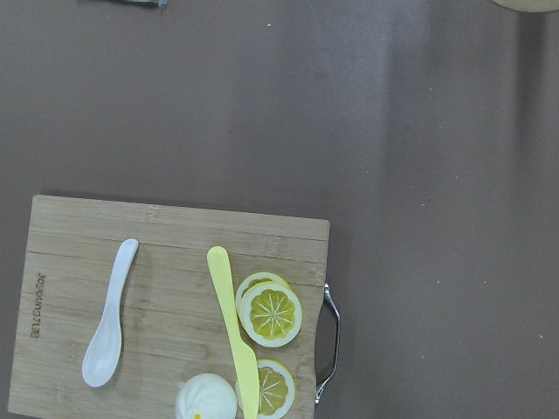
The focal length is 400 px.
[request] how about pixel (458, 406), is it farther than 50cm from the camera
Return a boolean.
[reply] false
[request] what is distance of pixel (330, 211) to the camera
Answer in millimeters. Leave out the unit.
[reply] 411
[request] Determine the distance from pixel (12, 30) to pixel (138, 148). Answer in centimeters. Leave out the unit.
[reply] 22.4
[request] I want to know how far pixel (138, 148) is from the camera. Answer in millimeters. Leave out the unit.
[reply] 448
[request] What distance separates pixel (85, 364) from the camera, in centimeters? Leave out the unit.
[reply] 40.5
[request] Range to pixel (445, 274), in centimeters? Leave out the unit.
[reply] 39.0
